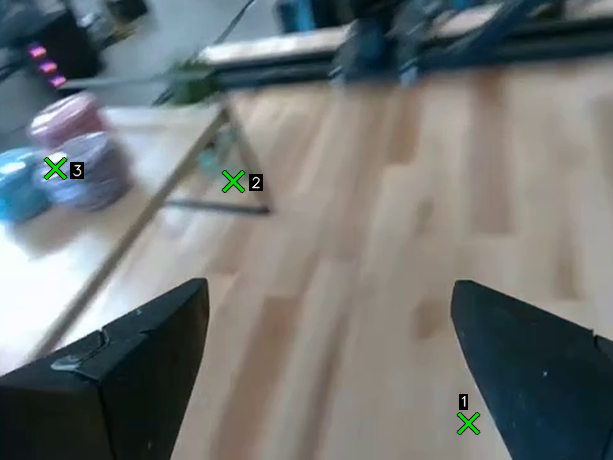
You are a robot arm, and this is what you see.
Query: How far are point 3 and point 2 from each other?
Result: Approx. 273 mm
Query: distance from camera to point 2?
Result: Approx. 567 mm
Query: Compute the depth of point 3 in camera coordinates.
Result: Approx. 311 mm
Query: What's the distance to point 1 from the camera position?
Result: Approx. 303 mm
